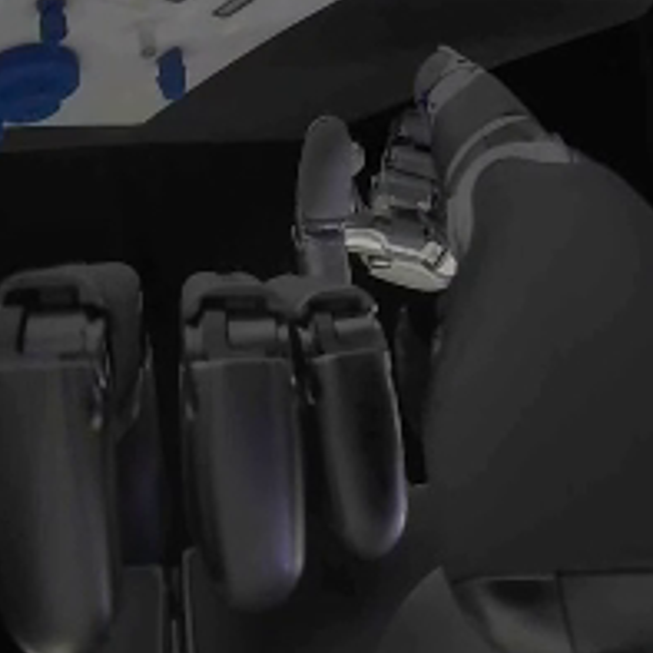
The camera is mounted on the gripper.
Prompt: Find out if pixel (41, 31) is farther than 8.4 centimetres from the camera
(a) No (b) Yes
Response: b

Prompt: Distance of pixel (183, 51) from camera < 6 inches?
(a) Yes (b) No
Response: b

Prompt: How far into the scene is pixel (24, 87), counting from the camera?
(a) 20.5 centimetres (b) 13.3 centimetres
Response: a

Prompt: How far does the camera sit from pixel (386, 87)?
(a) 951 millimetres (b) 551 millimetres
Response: b

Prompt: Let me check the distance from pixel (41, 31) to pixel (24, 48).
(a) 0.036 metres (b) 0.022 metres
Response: a

